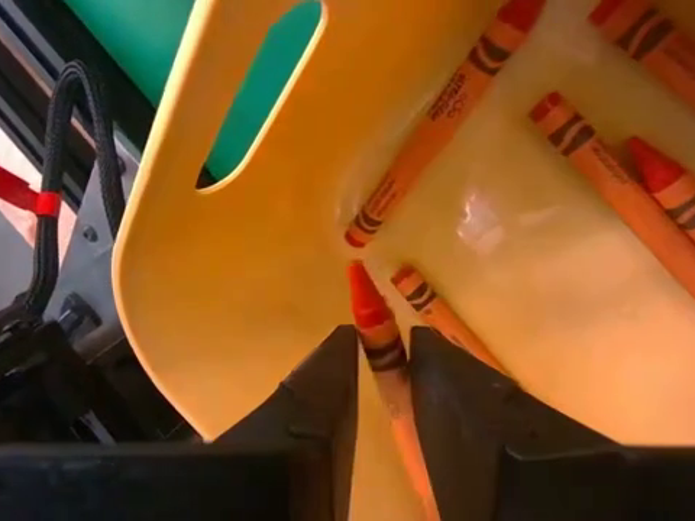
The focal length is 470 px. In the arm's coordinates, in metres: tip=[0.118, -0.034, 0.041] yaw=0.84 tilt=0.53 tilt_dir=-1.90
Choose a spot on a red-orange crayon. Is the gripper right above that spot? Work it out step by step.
Red-orange crayon: at (375, 330)
Where the gripper would land: (452, 250)
Offset right in the image ≈ 0.001 m
Offset up in the image ≈ 0.009 m, after correcting for the viewing angle (in raw pixels, the point is below the landing spot)
Image right, in the arm's axes = (cos(yaw), sin(yaw)) = (cos(0.84), sin(0.84)) = (0.667, 0.745)
Image up, in the arm's axes = (-sin(yaw), cos(yaw)) = (-0.745, 0.667)
Move = offset right · image right + offset up · image up = 0.001 · (0.667, 0.745) + 0.009 · (-0.745, 0.667) = (-0.006, 0.007) m
New position = tip + move = (0.118, -0.034) + (-0.006, 0.007) = (0.112, -0.027) m
Distance to move = √((-0.006)² + 0.007²) = 0.009 m
Lined up (within 0.02 m)? 0.009 < 0.02, so yes
